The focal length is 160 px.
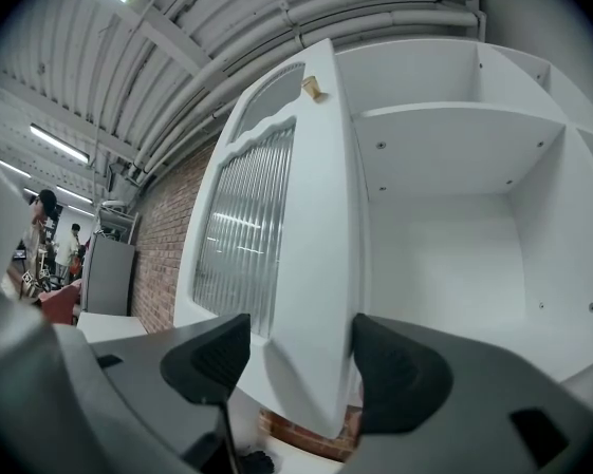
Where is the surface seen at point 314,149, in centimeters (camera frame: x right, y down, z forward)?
(1.5, -7.6, 12.7)

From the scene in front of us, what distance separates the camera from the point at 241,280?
0.470ft

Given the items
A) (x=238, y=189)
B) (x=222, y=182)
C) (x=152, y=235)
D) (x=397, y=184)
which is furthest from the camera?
(x=152, y=235)

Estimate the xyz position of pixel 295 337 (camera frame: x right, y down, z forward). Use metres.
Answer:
(-0.001, 0.071, 0.102)

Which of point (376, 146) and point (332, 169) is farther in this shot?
point (376, 146)

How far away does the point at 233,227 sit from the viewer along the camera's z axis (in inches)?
6.46

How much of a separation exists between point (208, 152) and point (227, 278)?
138.7 cm

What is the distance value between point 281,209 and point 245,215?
1.64 inches

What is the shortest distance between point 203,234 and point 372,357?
0.857 ft

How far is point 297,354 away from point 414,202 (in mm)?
394

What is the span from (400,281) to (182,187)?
1.591 meters

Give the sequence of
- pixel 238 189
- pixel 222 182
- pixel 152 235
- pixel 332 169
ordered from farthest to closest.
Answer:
pixel 152 235
pixel 222 182
pixel 238 189
pixel 332 169

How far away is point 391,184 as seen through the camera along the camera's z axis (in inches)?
11.78

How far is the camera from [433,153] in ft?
0.643

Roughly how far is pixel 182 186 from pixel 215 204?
1.343 meters

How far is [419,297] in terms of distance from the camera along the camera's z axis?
273 millimetres

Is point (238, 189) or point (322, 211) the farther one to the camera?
point (238, 189)

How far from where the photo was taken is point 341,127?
0.404 ft

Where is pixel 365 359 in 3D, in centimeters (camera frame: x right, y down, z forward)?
(3.8, 6.7, 7.1)

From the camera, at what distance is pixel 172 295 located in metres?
0.825

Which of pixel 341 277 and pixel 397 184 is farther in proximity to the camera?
pixel 397 184

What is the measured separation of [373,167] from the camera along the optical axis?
0.861 ft

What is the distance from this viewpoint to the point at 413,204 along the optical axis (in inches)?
12.73
